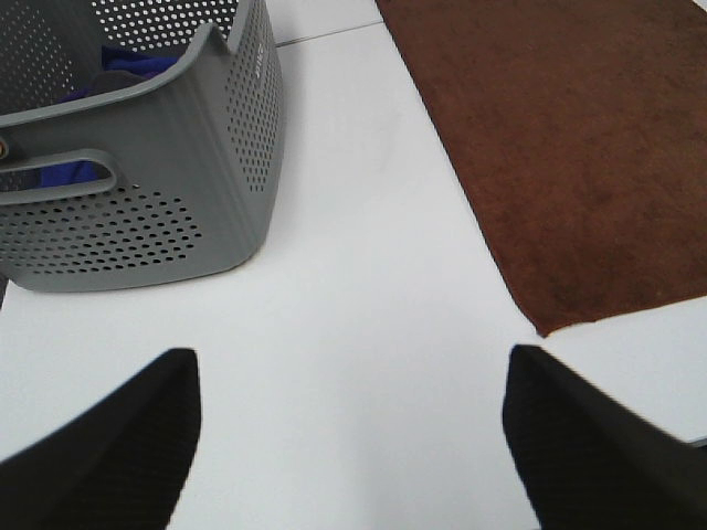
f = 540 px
<question>Identify whichever of the surface at (668, 186) and the surface at (345, 166) lies farther from the camera. Reply in plain English.</question>
<answer>For the surface at (668, 186) versus the surface at (345, 166), the deeper object is the surface at (345, 166).</answer>
<question>Is it the surface at (654, 385) or the surface at (301, 230) that's closer to the camera? Reply in plain English.</question>
<answer>The nearer to the camera, of the surface at (654, 385) and the surface at (301, 230), is the surface at (654, 385).</answer>
<question>How far does the surface at (556, 178) lie from the point of view of this shot? Reply in plain English.</question>
<answer>In camera coordinates, the surface at (556, 178) has a depth of 19.2 inches.</answer>
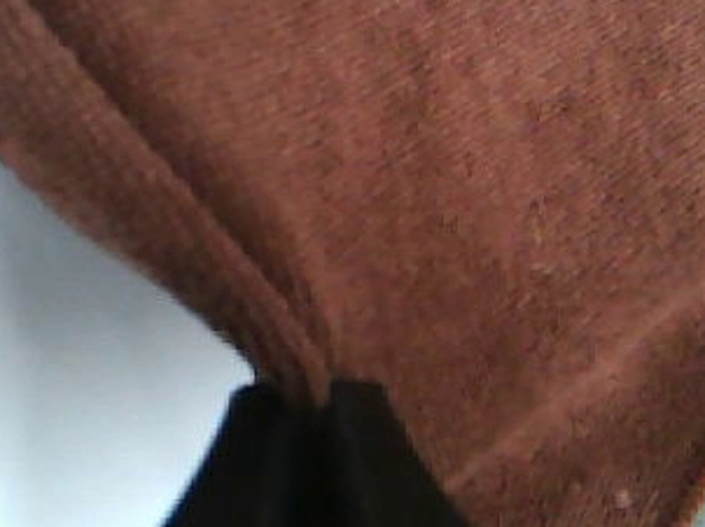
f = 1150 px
<question>Is it the surface at (101, 416) or the surface at (313, 425) that's closer to the camera? Reply in plain English.</question>
<answer>The nearer to the camera, of the surface at (101, 416) and the surface at (313, 425), is the surface at (313, 425).</answer>
<question>How far does the surface at (379, 476) lie from the point of view of this shot? Reply in plain English.</question>
<answer>In camera coordinates, the surface at (379, 476) has a depth of 3.8 inches.</answer>
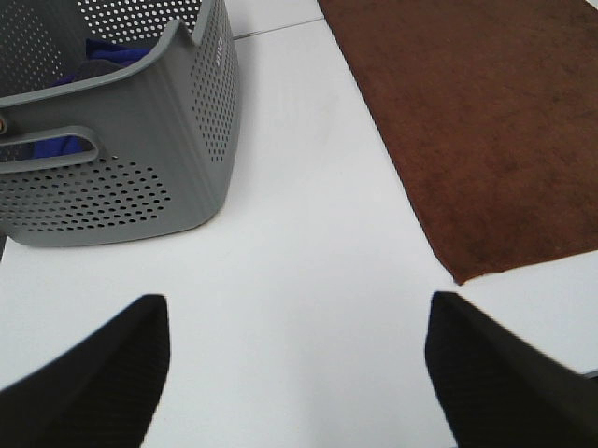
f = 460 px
<question>Is it the surface at (484, 74) or the surface at (119, 271) that's closer to the camera? Reply in plain English.</question>
<answer>The nearer to the camera, of the surface at (484, 74) and the surface at (119, 271), is the surface at (119, 271).</answer>
<question>How far does the surface at (70, 215) lie from the point of view of this shot? Reply in plain English.</question>
<answer>In camera coordinates, the surface at (70, 215) has a depth of 16.6 inches.</answer>
